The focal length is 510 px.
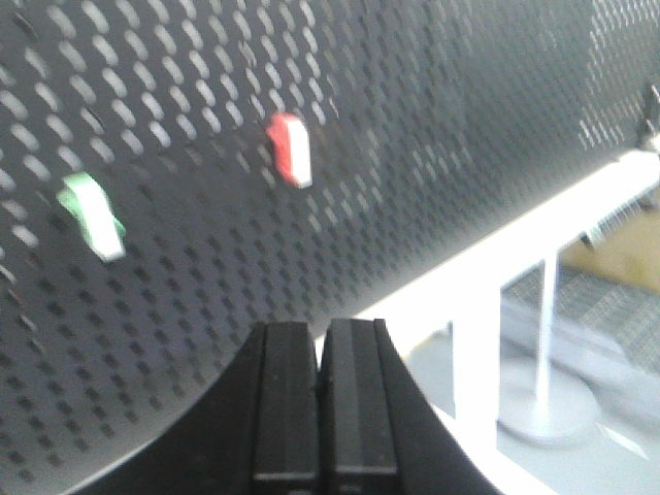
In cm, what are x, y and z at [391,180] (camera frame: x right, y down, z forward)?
(5.8, -3.4, 40.2)

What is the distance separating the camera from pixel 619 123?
2.104 feet

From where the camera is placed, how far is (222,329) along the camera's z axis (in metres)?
0.342

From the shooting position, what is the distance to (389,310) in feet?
1.420

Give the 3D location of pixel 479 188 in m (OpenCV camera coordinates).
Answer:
(0.151, -0.034, 0.479)

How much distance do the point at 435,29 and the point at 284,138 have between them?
0.159 m

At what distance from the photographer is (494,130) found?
18.45 inches

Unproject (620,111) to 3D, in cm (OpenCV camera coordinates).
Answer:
(37.3, -13.8, 63.2)

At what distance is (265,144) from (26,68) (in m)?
0.134

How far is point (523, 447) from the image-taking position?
1218mm

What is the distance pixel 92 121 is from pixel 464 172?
1.043 ft

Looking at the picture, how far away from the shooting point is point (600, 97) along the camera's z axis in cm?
58.9

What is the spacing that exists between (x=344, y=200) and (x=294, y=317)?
3.73 inches

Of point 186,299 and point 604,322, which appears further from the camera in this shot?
point 604,322

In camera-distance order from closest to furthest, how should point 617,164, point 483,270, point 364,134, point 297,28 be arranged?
point 297,28
point 364,134
point 483,270
point 617,164

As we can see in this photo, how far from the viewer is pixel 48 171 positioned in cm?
25.0

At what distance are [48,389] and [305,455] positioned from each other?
263mm

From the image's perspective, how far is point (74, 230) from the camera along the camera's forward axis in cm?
26.5

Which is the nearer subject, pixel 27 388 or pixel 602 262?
pixel 27 388

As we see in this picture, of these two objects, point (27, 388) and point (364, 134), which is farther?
point (364, 134)

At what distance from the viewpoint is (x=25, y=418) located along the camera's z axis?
10.99 inches

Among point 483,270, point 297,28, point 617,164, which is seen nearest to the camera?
point 297,28

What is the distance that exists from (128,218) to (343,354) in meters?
0.216
